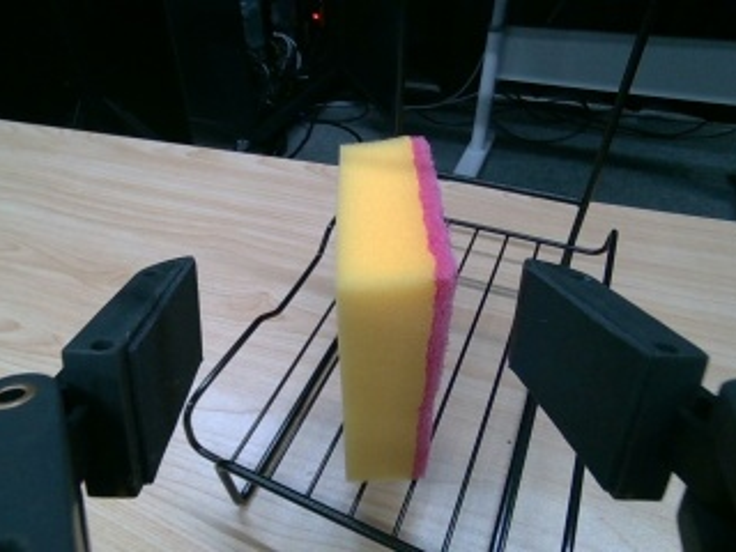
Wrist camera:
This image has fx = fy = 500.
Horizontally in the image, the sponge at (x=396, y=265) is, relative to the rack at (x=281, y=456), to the right.
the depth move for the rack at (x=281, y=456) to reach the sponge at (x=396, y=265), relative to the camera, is closer
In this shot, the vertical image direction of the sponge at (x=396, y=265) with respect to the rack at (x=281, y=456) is up.
